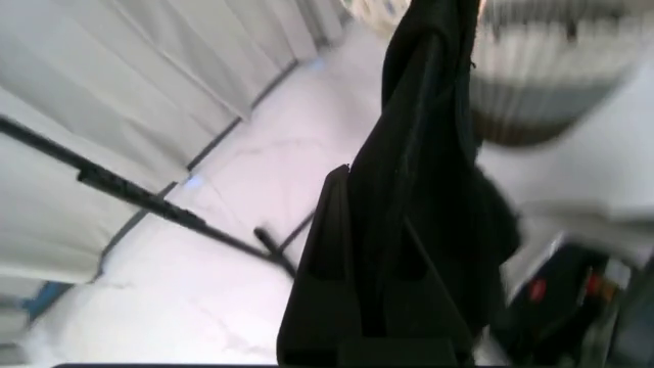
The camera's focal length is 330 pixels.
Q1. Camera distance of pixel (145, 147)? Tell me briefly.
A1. About 1.36m.

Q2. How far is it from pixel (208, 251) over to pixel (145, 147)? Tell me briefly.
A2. Around 0.50m, point to point.

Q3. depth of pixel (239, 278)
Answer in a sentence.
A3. Pixel (239, 278) sits about 1.22m away.

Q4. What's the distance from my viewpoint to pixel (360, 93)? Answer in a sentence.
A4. The camera is 1.39m from pixel (360, 93).

